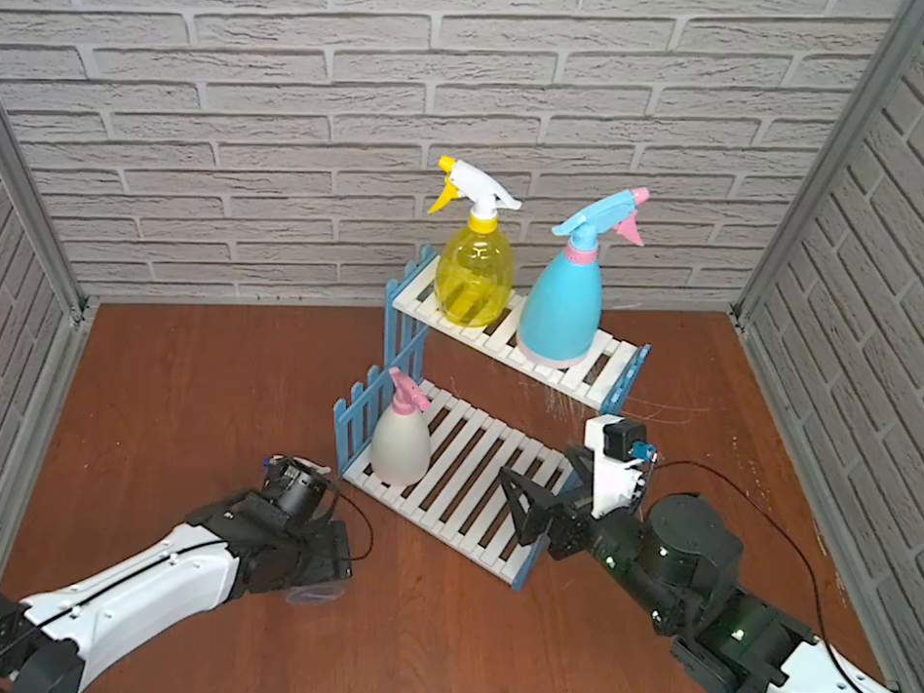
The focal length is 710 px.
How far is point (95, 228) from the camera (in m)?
1.154
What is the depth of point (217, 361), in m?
1.162
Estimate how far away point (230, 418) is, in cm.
108.0
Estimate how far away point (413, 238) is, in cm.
115.4
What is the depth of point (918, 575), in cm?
87.8
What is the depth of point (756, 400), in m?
1.112
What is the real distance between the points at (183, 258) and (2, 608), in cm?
81.7
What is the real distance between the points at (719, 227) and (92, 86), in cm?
97.6
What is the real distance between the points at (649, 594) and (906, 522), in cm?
51.3
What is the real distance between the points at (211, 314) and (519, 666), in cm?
74.9
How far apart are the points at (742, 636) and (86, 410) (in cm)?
92.1
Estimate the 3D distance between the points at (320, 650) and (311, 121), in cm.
71.1
